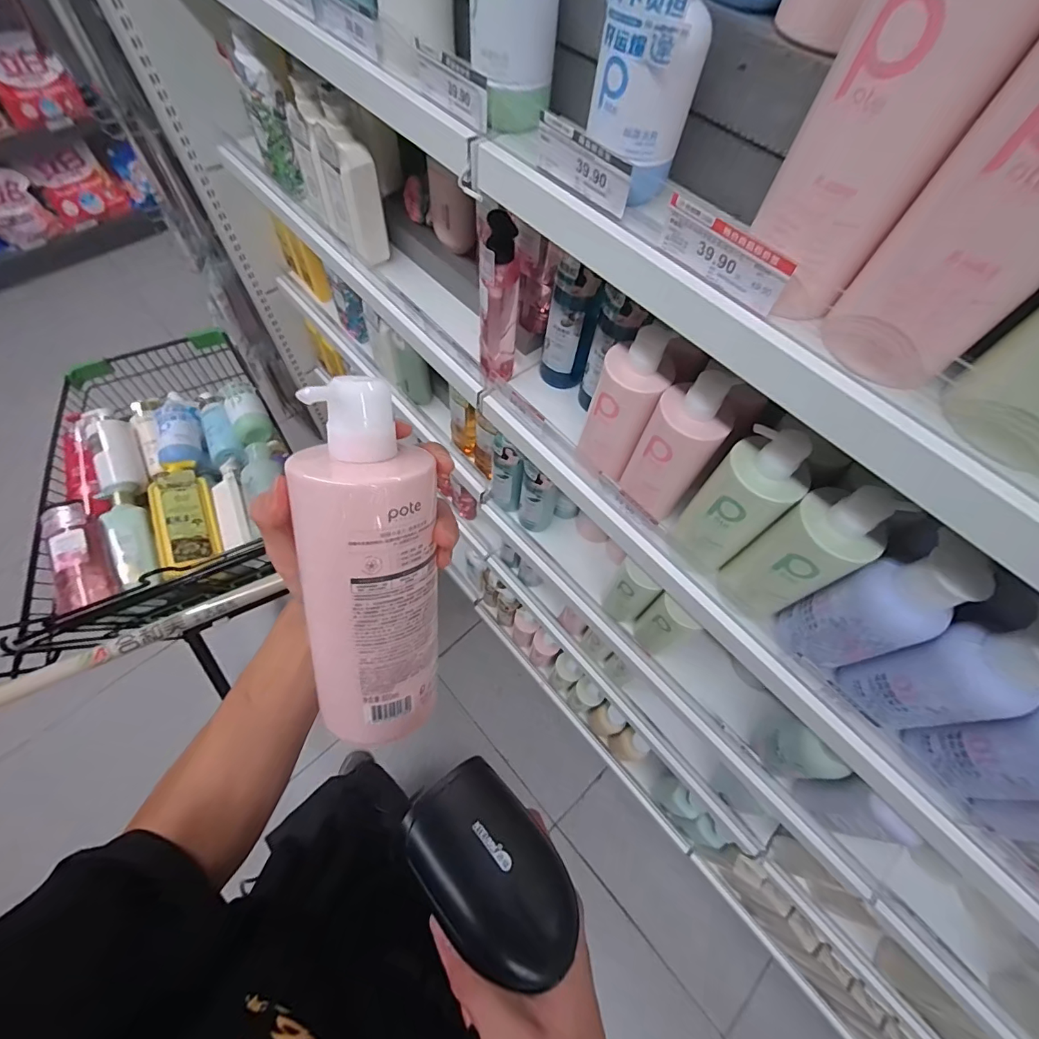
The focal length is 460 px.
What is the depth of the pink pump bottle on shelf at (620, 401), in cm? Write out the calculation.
Endpoints: (663, 326), (587, 465)
Physical size ≈ 18.3 cm
Size in the image = √((663 − 587)² + (465 − 326)²) = 158 px
Distance from the camera = focal length × physical size ÷ size in the image = 460 × 18.3 ÷ 158 = 53.3 cm
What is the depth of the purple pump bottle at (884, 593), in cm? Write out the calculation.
Endpoints: (794, 655), (986, 558)
Physical size ≈ 20.5 cm
Size in the image = √((986 − 794)² + (655 − 558)²) = 215 px
Distance from the camera = focal length × physical size ÷ size in the image = 460 × 20.5 ÷ 215 = 43.9 cm
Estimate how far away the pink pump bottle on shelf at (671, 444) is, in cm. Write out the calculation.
Endpoints: (727, 373), (631, 499)
Physical size ≈ 17.7 cm
Size in the image = √((727 − 631)² + (499 − 373)²) = 158 px
Distance from the camera = focal length × physical size ÷ size in the image = 460 × 17.7 ÷ 158 = 51.5 cm
